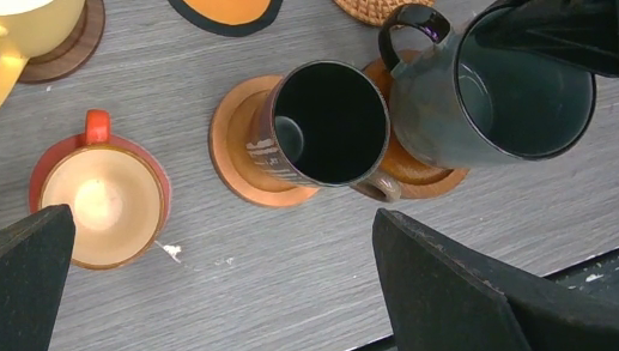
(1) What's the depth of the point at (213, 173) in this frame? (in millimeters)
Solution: 337 millimeters.
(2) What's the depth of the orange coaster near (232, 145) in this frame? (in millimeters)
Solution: 336 millimeters.
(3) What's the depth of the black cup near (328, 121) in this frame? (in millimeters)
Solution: 319 millimeters.
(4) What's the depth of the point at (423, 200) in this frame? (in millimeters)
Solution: 400 millimeters.
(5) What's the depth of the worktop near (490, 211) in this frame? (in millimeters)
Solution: 423 millimeters.
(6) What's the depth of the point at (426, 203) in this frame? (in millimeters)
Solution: 402 millimeters.
